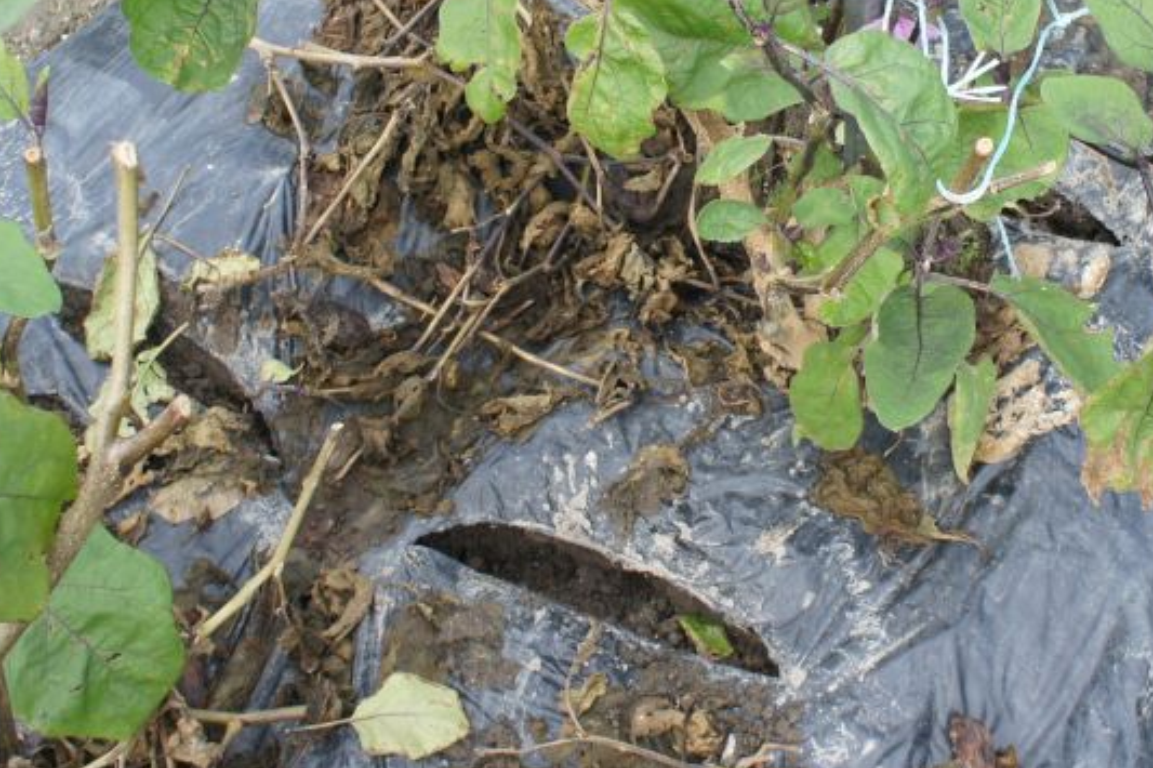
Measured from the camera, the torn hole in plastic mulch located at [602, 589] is 110.5 cm away.
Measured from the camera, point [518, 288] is 115.9 cm away.
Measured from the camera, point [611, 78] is 83.9 cm away.
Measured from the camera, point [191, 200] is 116.2 cm away.
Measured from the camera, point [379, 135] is 115.9 cm away.
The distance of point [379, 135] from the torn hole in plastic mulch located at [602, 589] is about 29.2 cm.
